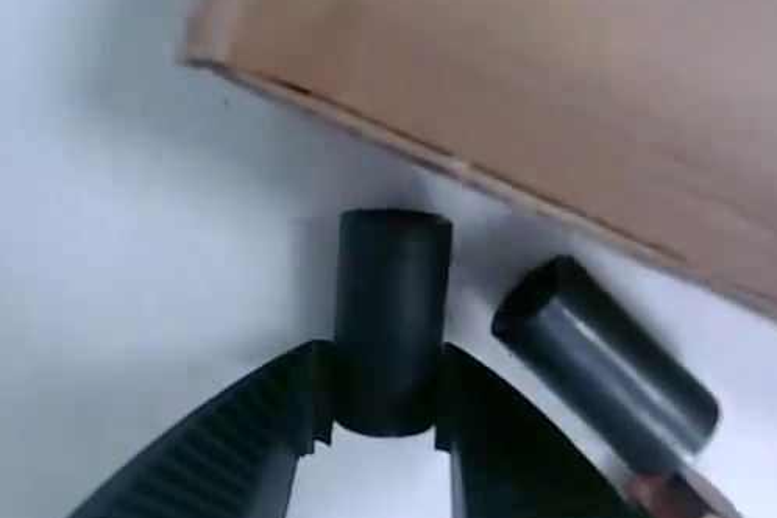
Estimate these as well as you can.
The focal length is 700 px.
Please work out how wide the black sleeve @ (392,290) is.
17 mm
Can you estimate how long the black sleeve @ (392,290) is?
36 mm
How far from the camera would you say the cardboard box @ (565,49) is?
109 mm
